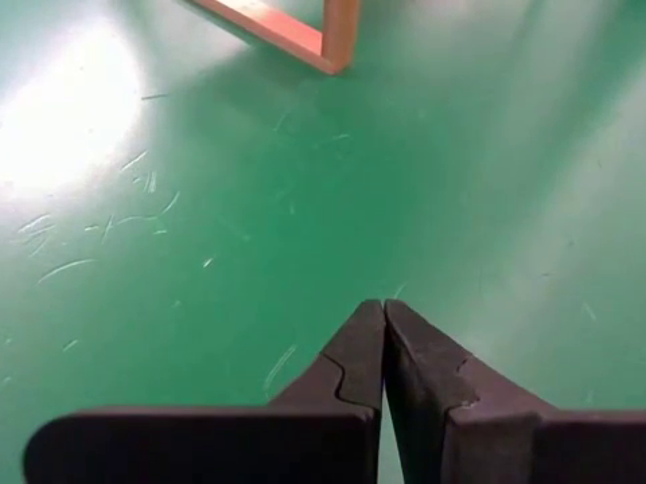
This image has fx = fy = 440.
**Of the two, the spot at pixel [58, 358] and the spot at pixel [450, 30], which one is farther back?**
spot at pixel [450, 30]

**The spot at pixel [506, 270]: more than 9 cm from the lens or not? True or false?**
true

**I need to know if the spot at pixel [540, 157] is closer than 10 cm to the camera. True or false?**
false

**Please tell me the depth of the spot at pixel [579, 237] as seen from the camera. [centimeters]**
18.1

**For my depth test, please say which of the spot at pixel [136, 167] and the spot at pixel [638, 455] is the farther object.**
spot at pixel [136, 167]

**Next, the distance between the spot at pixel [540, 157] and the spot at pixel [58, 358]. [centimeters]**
21.9

